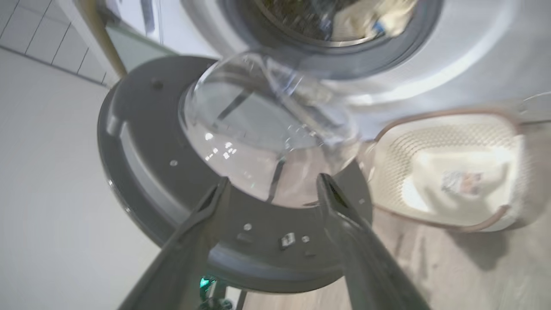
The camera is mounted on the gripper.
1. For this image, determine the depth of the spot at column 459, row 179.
494mm, roughly.
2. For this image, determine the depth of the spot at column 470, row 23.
255mm, roughly.
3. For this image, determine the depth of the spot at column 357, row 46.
458mm, roughly.
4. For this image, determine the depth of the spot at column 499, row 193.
421mm, roughly.
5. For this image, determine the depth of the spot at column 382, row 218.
633mm, roughly.
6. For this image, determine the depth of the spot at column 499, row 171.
435mm, roughly.
